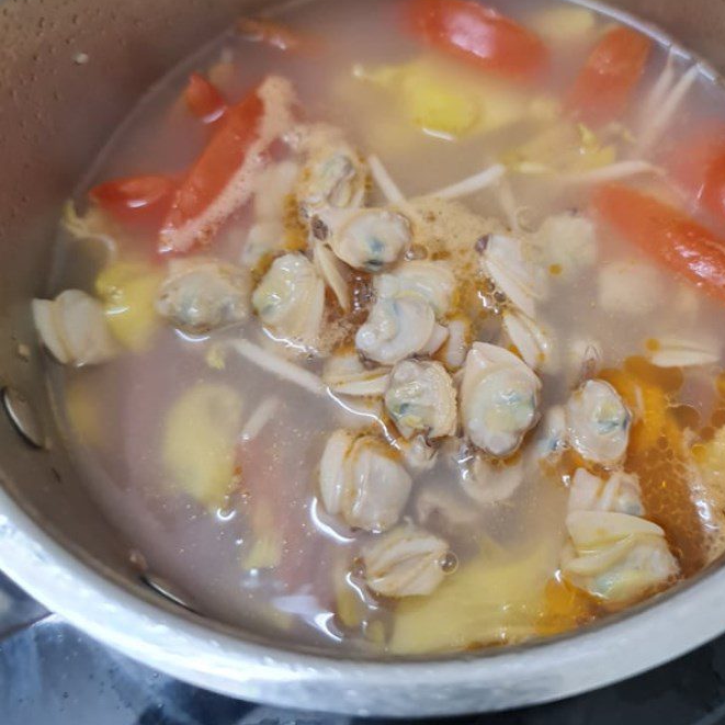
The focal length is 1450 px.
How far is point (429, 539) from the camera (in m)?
0.272
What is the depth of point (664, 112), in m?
0.329
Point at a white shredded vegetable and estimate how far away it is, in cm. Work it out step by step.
Location: (279, 366)
Edges: (231, 341), (326, 392)
Apparent size = √((326 − 231)² + (392 − 341)²) = 108 px
Actual size ≈ 2.2 cm
Distance = focal length × actual size ÷ apparent size = 1450 × 2.2 ÷ 108 = 29.5 cm
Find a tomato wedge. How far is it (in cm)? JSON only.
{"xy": [694, 256], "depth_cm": 30.4}
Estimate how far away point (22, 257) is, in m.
0.304
